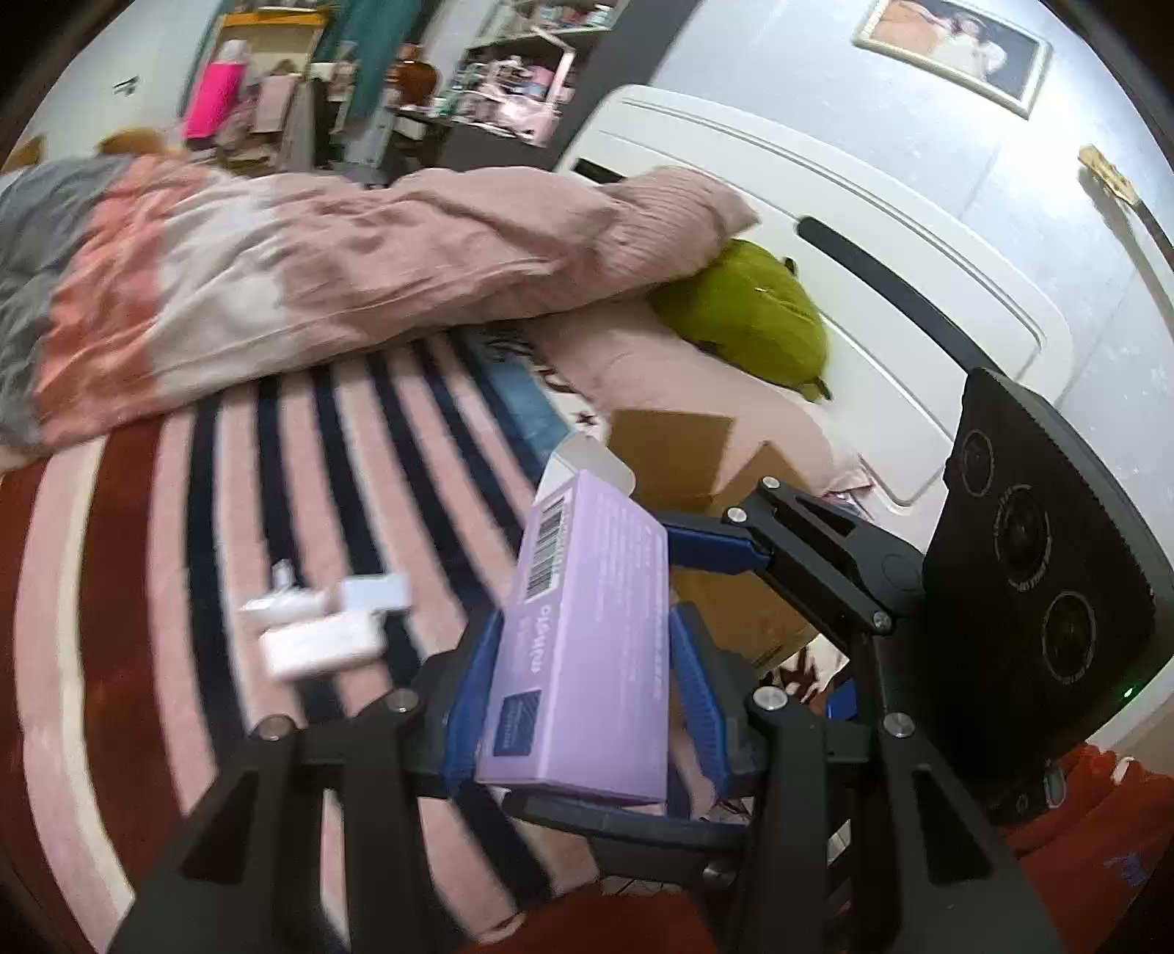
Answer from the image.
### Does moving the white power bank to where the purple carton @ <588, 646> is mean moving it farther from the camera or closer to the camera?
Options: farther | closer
closer

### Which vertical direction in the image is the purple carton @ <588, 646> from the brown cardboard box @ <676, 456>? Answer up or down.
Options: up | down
down

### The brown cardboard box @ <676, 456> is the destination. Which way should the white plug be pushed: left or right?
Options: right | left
right

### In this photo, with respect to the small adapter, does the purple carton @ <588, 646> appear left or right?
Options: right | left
right

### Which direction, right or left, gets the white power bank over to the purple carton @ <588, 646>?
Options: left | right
right

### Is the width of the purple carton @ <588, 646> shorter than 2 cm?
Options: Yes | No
No

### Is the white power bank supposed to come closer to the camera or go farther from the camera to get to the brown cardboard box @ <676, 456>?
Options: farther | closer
farther

